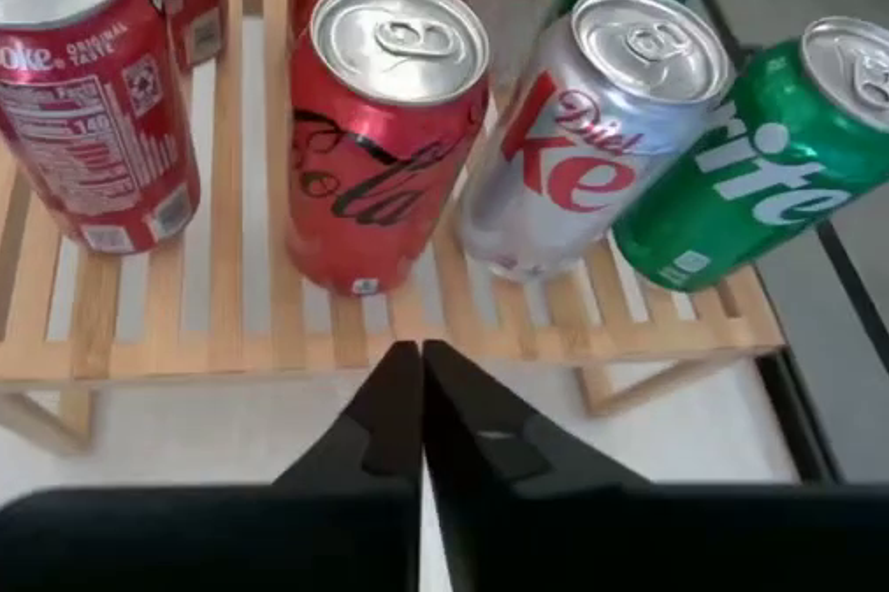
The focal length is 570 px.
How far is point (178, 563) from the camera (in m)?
0.036
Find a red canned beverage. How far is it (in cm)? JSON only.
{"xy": [390, 93], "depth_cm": 15.9}
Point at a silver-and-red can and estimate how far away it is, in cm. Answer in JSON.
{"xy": [624, 81], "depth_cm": 17.8}
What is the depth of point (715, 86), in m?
0.182
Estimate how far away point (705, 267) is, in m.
0.263
